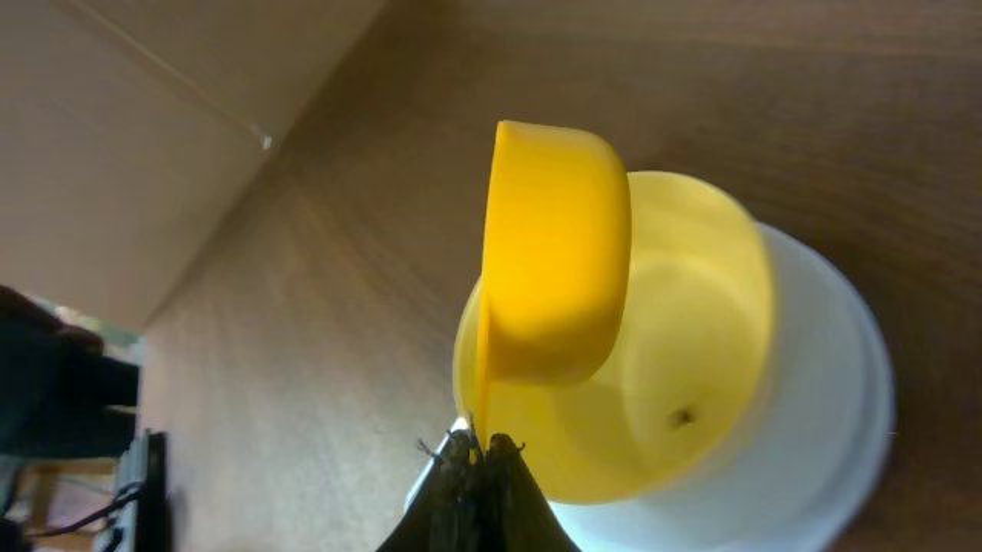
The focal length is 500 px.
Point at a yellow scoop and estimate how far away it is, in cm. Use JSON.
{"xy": [557, 227], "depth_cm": 10.7}
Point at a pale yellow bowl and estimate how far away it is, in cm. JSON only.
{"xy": [622, 430], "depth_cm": 18.8}
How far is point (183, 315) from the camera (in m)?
0.74
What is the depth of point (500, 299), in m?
0.10
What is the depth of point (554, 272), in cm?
10.5
